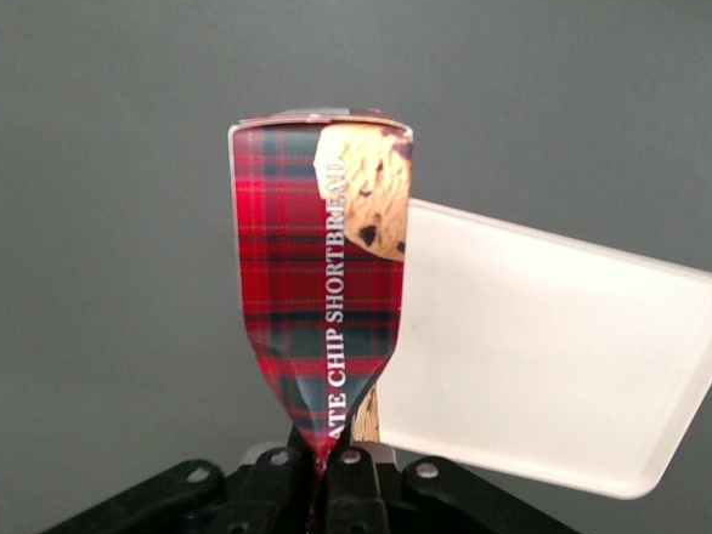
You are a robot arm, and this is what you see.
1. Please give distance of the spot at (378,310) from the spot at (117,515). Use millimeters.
71
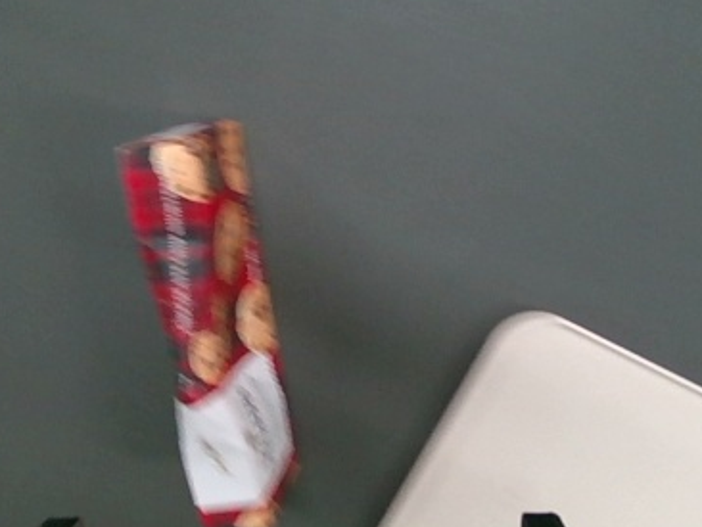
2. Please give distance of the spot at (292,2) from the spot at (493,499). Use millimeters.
350
